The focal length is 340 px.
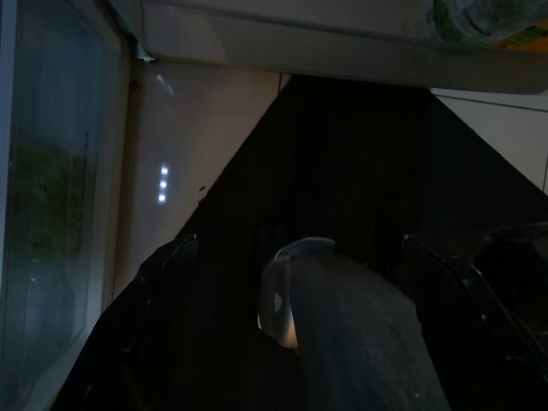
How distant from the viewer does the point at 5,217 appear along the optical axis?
327 millimetres

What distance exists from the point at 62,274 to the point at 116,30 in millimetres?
352

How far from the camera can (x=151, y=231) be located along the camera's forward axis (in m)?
0.60

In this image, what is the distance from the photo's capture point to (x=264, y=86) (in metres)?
0.61

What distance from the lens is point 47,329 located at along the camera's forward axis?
1.418ft

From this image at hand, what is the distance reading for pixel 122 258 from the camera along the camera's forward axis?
592mm

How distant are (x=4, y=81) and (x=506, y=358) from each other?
16.21 inches

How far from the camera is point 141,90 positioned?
577 millimetres

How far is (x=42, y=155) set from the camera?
1.290 ft

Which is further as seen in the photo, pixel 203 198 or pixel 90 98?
pixel 203 198

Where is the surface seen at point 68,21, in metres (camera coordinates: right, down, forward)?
(-0.249, -0.223, 0.404)

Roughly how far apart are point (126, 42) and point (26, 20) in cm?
20.6

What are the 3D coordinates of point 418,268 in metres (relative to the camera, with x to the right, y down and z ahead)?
(0.042, 0.018, 0.099)

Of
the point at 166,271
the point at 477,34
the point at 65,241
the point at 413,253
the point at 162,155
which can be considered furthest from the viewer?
the point at 162,155

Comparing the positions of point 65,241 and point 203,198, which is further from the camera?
point 203,198

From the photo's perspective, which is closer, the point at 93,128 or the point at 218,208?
the point at 93,128

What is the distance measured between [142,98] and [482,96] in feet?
2.14

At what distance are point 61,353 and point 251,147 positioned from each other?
43.3cm

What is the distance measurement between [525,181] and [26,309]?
883 millimetres

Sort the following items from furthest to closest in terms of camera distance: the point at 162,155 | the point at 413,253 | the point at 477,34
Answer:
the point at 162,155 > the point at 477,34 > the point at 413,253

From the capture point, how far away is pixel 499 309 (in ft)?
0.24

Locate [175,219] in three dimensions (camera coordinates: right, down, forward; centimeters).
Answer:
(-17.7, 2.2, 60.7)

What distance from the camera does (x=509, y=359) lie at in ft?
0.21
